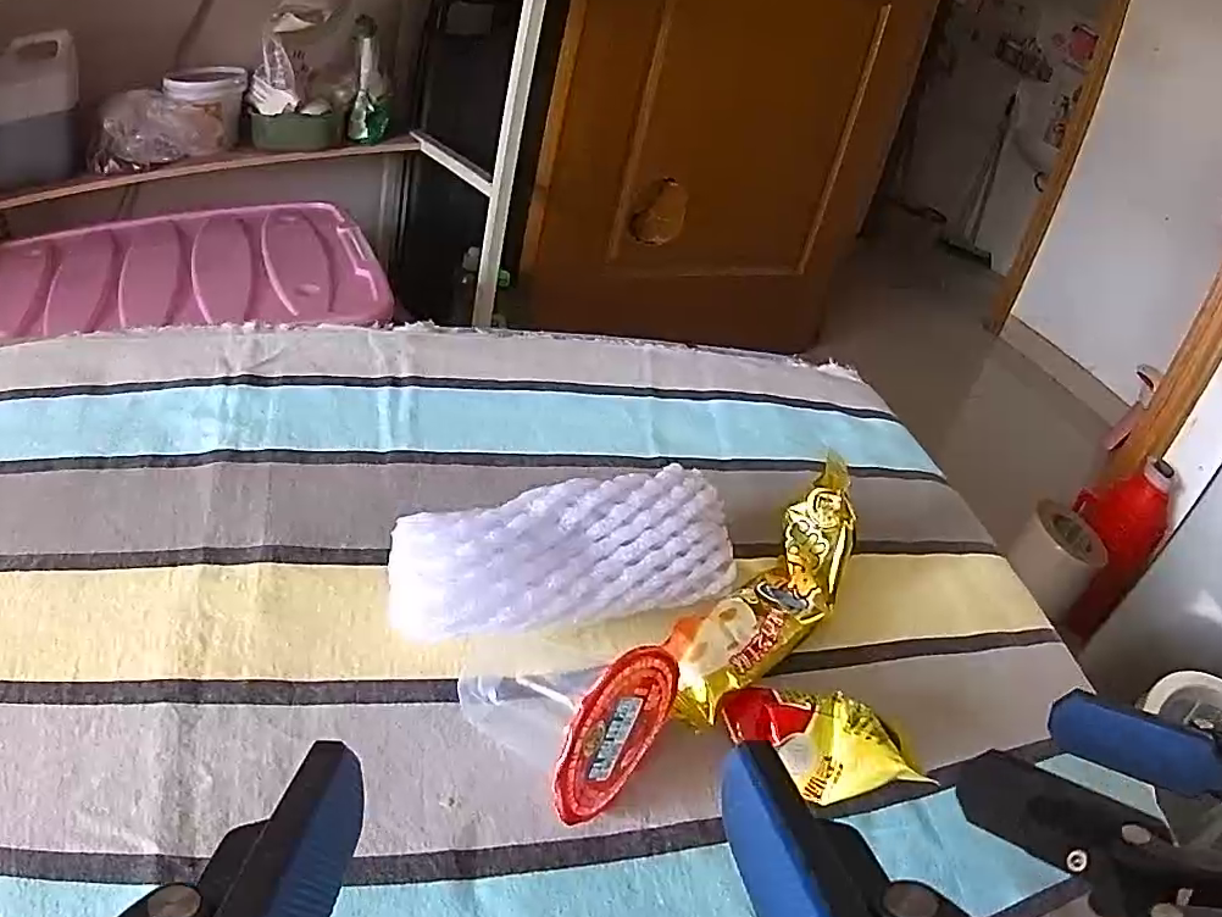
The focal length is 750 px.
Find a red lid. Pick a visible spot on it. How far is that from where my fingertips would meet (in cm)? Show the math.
Where the fingertips would meet: pixel (547, 754), depth ≈ 13.1 cm
Red lid: pixel (620, 716), depth ≈ 16.8 cm
Forward = object depth - fingertip depth = 16.8 - 13.1 = 3.7 cm
Right of the fingertips ≈ 1.7 cm
Down from the fingertips ≈ 0.1 cm
Distance = sqrt(forward^2 + right^2 + down^2) = sqrt(3.7^2 + 1.7^2 + 0.1^2) = 4.1 cm
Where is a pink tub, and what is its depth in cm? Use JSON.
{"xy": [240, 265], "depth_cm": 76.3}
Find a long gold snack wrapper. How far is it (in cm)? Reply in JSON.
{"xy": [722, 650], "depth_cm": 20.4}
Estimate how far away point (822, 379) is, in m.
0.38
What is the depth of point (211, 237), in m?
0.81
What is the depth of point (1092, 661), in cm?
67.6
